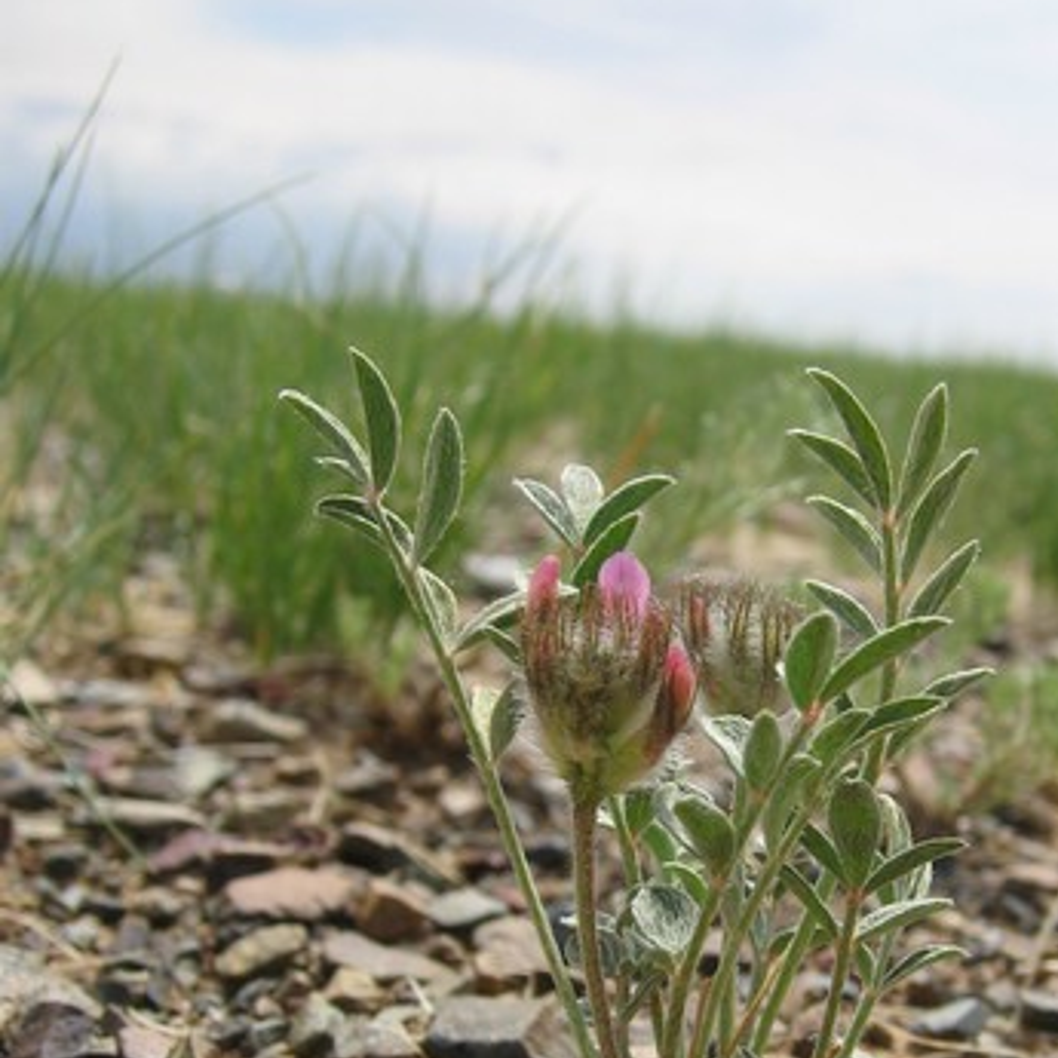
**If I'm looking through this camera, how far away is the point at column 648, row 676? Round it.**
around 28 centimetres

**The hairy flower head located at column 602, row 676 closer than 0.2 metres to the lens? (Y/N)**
N

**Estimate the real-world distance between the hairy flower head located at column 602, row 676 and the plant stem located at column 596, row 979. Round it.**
around 4 centimetres

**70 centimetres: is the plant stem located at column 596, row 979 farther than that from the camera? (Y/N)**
N

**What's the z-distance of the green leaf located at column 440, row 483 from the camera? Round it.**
around 30 centimetres

